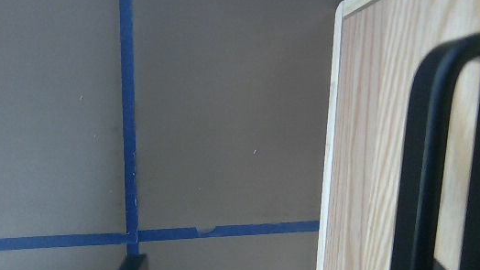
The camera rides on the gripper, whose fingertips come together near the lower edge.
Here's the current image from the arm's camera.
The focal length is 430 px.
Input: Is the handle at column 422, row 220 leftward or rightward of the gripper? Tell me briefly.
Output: Right, as far as I can tell.
